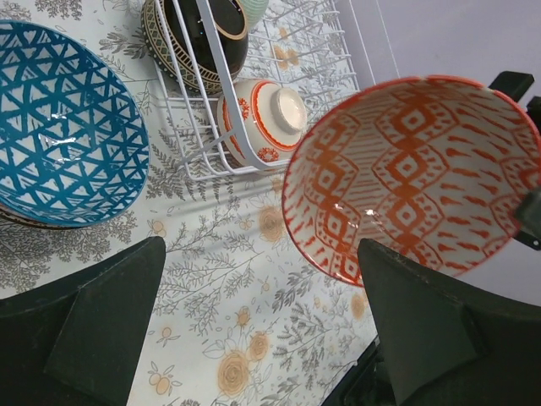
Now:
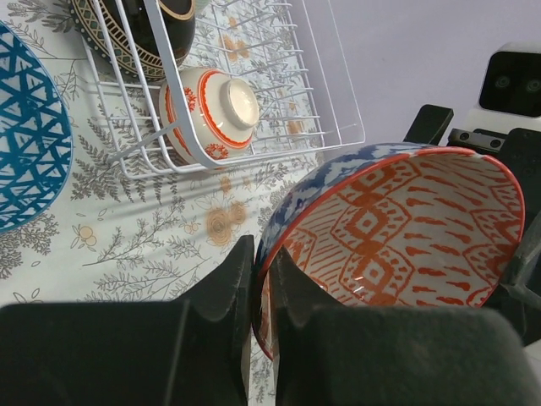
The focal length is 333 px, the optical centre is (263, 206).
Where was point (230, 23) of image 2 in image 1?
[281, 33]
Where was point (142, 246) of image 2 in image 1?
[203, 239]
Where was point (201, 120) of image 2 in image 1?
[254, 127]
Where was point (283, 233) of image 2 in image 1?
moved
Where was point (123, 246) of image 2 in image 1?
[188, 239]
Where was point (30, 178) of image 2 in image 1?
[119, 180]
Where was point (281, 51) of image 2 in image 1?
[330, 56]
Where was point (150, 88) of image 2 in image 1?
[210, 100]
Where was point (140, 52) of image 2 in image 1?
[201, 70]
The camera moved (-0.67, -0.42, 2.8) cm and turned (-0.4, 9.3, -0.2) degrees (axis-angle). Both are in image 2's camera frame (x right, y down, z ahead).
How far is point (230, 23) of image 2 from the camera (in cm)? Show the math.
Match in image 1: (281, 33)
Lens distortion: small
With the camera's turn undone = (281, 33) rotated by (0.4, -9.3, 0.2) degrees = (227, 29)
Disparity in y = 29 - 23 = 6 px, too small to triangulate
Depth by eye ~ 48.9 cm
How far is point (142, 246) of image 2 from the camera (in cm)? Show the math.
Match in image 1: (203, 239)
Lens distortion: small
With the camera's turn undone = (203, 239) rotated by (0.4, -9.3, 0.2) degrees = (145, 238)
Disparity in y = 238 - 246 = -8 px, too small to triangulate
Depth by eye ~ 29.3 cm
